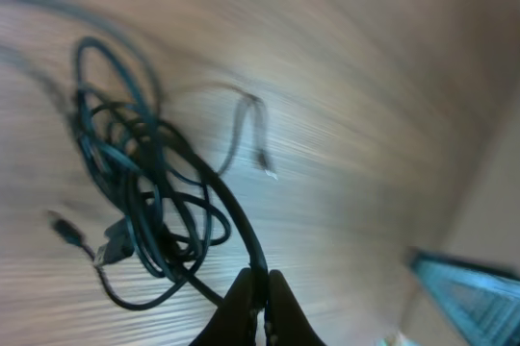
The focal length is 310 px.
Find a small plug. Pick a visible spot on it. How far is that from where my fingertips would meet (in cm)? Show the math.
Where the fingertips would meet: pixel (260, 284), depth ≈ 9.5 cm
Small plug: pixel (65, 229), depth ≈ 23.0 cm
Forward = object depth - fingertip depth = 23.0 - 9.5 = 13.5 cm
Right of the fingertips ≈ -14.6 cm
Down from the fingertips ≈ 0.7 cm
Distance = √(forward² + right² + down²) = √(13.5² + (-14.6)² + 0.7²) = 19.9 cm
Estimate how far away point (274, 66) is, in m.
0.288
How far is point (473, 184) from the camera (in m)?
0.744
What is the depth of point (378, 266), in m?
0.590
